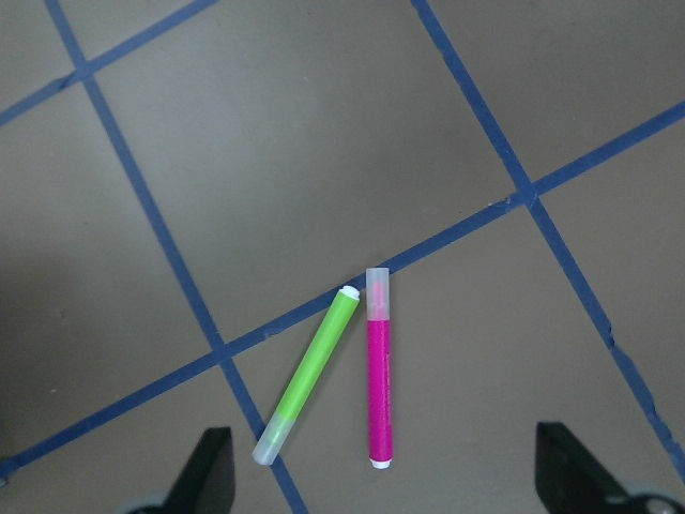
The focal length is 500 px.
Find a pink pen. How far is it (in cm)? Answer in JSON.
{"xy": [377, 275], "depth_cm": 33.6}
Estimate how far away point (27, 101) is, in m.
0.379
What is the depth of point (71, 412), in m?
0.364
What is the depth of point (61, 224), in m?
0.372
